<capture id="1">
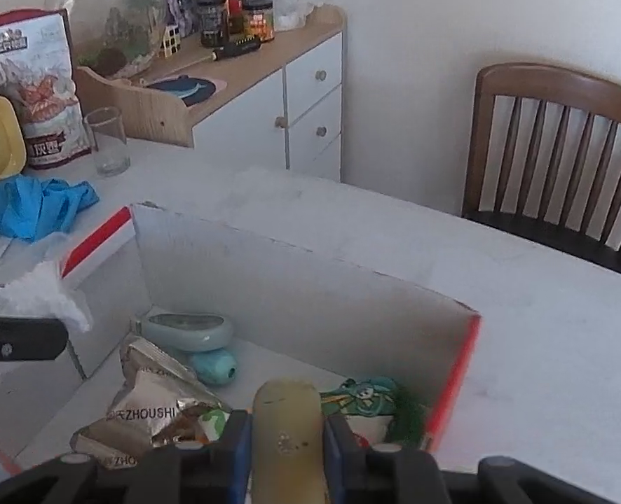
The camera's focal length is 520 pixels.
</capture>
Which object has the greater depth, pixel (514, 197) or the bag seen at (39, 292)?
Pixel (514, 197) is farther.
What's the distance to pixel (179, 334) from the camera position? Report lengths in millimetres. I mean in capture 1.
Depth: 387 mm.
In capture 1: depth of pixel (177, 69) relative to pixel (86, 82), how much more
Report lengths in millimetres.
by 162 mm
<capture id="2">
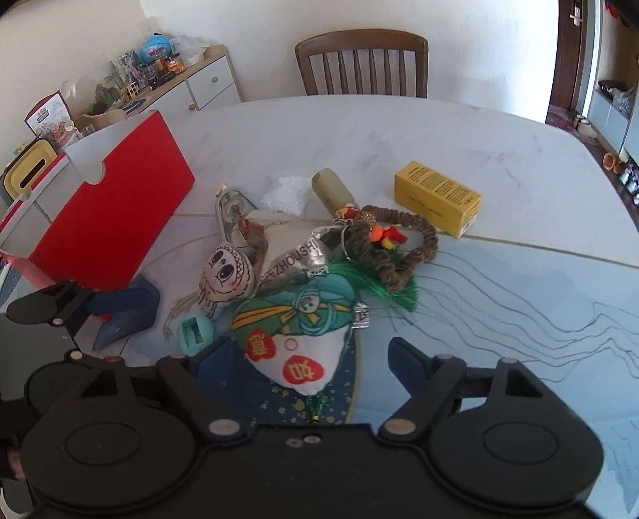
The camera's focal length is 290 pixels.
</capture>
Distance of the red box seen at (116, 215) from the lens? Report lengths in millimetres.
It's roughly 238 mm from the lens.
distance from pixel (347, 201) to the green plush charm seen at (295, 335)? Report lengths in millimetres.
It comes to 123 mm.
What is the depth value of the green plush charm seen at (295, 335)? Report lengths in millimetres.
About 155 mm.
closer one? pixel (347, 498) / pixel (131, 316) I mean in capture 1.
That would be pixel (347, 498).
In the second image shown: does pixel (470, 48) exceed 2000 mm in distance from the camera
No
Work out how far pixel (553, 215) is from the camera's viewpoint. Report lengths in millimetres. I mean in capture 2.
Maybe 217 mm.
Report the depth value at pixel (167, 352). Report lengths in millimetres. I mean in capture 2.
Estimated at 210 mm.
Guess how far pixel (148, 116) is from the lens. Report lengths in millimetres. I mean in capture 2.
Looks like 250 mm.
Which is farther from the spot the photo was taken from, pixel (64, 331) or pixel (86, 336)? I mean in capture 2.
Pixel (86, 336) is further.
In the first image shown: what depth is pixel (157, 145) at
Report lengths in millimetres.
Roughly 707 mm.
